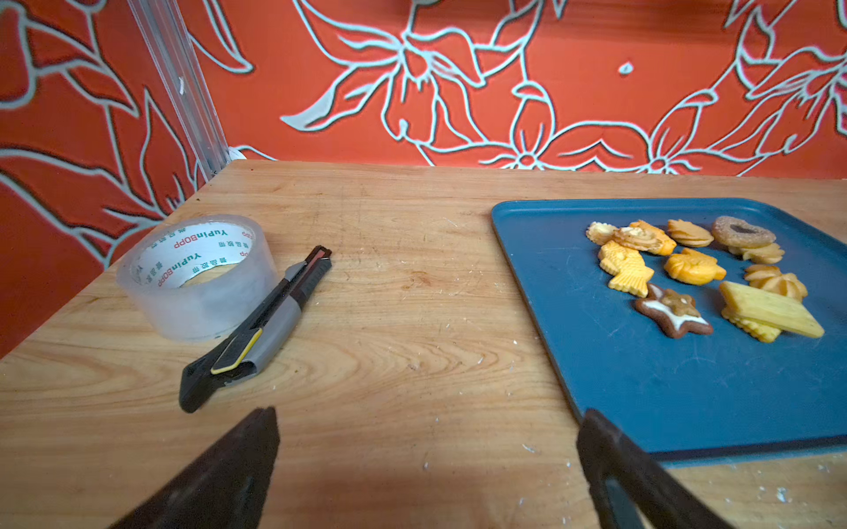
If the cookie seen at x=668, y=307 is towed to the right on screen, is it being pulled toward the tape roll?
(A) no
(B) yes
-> A
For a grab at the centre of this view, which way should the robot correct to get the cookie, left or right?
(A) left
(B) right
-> B
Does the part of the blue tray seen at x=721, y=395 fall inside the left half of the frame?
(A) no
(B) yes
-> A
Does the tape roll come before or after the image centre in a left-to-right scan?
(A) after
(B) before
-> B
